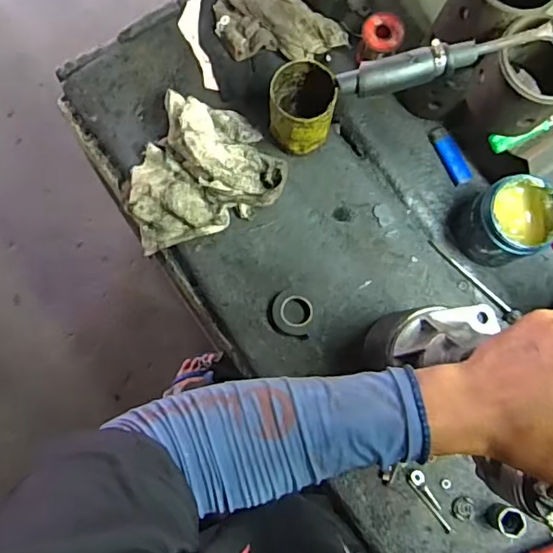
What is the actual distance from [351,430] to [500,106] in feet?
1.211

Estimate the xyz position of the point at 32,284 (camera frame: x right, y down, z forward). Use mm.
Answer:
(-692, 22, 1512)

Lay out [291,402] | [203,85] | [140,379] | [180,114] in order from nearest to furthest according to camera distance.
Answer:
[291,402] → [180,114] → [203,85] → [140,379]

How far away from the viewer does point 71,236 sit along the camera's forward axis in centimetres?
153.6

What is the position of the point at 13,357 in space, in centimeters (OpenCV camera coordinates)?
(-72.5, 22.3, 146.8)

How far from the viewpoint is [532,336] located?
0.321 m

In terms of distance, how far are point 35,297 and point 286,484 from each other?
4.445 ft

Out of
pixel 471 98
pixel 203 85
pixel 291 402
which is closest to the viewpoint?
pixel 291 402

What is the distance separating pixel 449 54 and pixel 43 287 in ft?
4.408

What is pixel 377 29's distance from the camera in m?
0.685

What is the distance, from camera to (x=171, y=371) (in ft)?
4.908

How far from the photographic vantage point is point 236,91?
0.720 metres

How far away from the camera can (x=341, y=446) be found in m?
0.331

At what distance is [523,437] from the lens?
30.6 centimetres

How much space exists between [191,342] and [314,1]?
1.027 meters

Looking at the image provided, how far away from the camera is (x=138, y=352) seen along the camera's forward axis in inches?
58.90

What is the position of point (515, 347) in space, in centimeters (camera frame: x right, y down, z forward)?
(14.6, 4.3, 32.5)

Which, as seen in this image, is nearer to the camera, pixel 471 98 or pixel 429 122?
pixel 471 98

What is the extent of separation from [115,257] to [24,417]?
19.82 inches

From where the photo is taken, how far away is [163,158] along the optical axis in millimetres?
682

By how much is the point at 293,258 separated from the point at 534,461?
432 mm

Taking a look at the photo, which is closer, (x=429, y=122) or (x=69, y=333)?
(x=429, y=122)

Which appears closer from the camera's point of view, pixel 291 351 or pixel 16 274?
pixel 291 351
